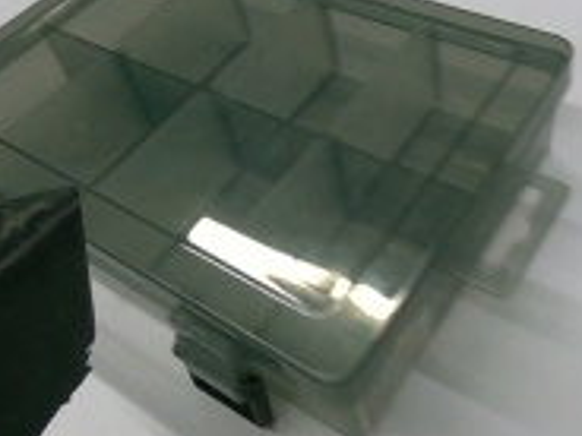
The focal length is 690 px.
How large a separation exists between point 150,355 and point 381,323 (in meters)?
0.089

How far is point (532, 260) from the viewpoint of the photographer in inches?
8.40

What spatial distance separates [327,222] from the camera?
0.186m

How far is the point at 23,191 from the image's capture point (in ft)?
0.690

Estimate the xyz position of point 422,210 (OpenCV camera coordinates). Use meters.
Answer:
(0.035, -0.002, 0.181)

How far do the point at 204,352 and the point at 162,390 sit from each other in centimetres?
4.2

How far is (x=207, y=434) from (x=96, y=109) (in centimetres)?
12.4

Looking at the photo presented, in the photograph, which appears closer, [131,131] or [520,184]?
[520,184]

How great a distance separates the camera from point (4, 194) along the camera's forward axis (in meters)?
0.213

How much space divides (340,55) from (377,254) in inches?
5.07

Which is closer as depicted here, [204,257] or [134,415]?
[204,257]

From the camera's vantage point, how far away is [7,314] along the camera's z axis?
7.2 centimetres

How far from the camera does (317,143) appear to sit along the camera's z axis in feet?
0.672

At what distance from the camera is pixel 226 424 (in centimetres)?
20.3

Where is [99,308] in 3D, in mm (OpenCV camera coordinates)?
(-62, 29, 237)

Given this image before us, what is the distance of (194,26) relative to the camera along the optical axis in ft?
0.922

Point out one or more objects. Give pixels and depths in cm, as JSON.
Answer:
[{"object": "box", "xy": [229, 134], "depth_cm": 23.9}]
